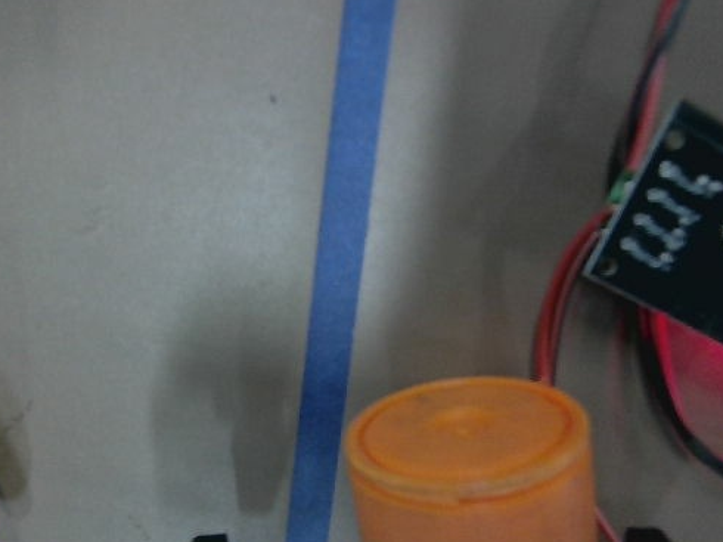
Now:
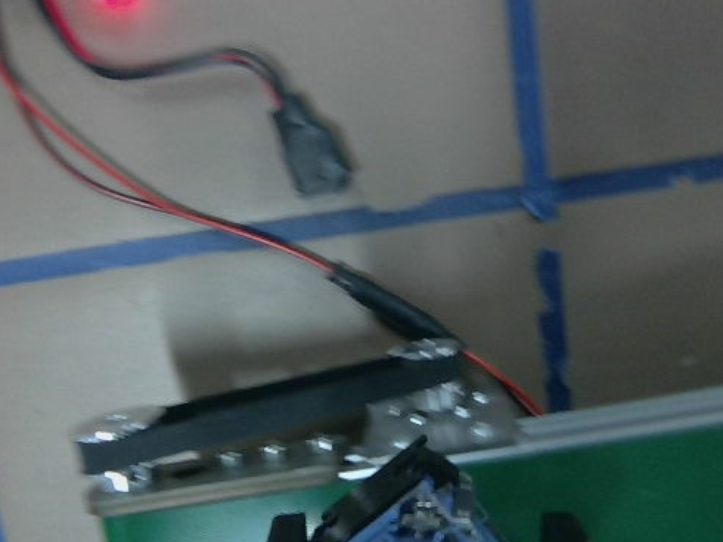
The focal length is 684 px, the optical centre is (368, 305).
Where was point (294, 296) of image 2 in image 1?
out of view
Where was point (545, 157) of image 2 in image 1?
out of view
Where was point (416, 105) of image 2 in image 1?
out of view
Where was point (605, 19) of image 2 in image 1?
out of view
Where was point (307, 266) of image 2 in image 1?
out of view
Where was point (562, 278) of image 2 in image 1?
out of view
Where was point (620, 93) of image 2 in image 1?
out of view
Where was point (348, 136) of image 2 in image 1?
out of view
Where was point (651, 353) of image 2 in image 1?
out of view
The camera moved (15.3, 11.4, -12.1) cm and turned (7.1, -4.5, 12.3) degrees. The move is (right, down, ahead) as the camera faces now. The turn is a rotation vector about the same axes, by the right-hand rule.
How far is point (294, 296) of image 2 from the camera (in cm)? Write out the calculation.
Same point in image 1: out of view, so can't triangulate
Depth by eye ≈ 27.7 cm
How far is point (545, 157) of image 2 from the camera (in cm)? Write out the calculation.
Same point in image 1: out of view, so can't triangulate
Depth by eye ≈ 26.6 cm
